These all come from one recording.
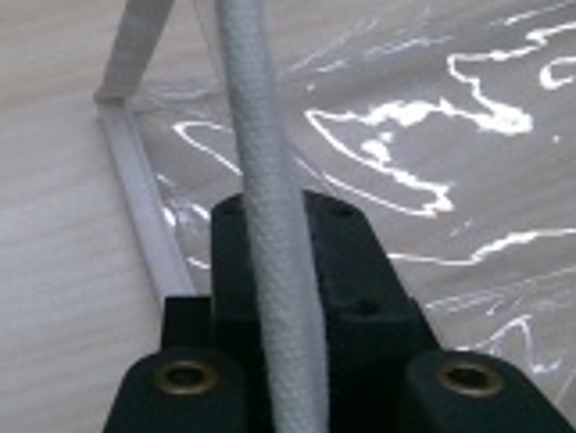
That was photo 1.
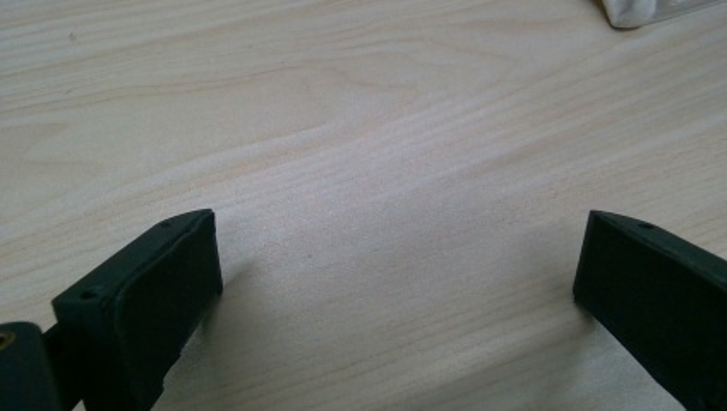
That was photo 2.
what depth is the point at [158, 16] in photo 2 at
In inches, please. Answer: 5.8 inches
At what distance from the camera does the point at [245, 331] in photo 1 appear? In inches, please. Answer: 3.4 inches
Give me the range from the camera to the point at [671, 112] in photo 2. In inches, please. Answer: 4.9 inches
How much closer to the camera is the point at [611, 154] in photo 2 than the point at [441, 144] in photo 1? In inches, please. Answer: 5.9 inches
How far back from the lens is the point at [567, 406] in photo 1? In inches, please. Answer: 9.2 inches
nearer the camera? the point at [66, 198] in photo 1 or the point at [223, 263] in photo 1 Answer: the point at [223, 263] in photo 1
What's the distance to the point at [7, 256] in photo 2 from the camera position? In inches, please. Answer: 4.1 inches
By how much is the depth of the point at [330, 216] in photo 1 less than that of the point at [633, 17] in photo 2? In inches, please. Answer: 0.9 inches
